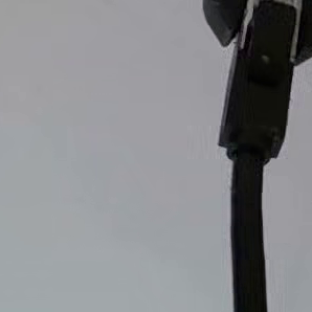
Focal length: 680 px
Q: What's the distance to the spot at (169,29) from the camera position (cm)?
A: 55.5cm
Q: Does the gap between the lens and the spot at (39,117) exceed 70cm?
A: no
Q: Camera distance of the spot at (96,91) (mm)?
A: 518mm
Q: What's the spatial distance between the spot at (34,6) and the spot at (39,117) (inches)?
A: 3.6in
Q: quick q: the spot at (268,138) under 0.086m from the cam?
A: no
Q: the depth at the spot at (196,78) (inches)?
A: 21.7in
